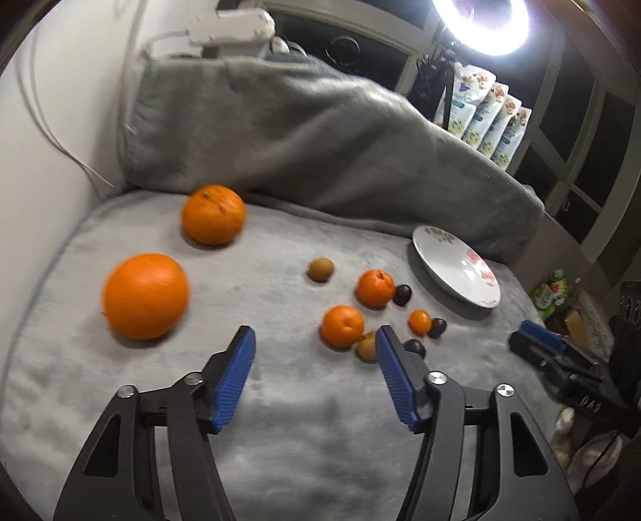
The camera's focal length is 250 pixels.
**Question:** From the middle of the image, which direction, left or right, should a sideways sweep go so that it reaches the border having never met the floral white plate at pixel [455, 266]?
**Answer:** left

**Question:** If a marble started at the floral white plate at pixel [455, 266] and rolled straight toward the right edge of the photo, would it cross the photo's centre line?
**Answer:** no

